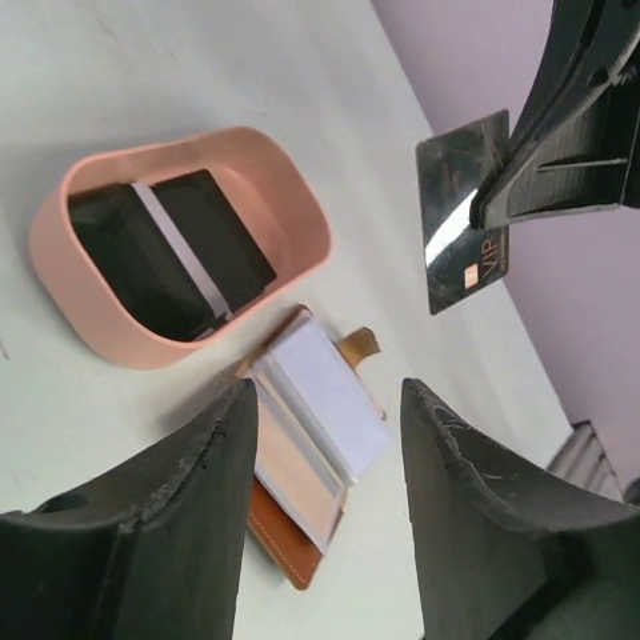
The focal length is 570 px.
Which sideways direction should the gripper take to stay clear of the pink tray at 258,176?
right
Measured directly from the gripper's fingertips, is the glossy black card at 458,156 at most 8.2 in away?
yes
When the glossy black card is the comparison point, does the pink tray at 258,176 sit closer to the camera or farther from it?
farther
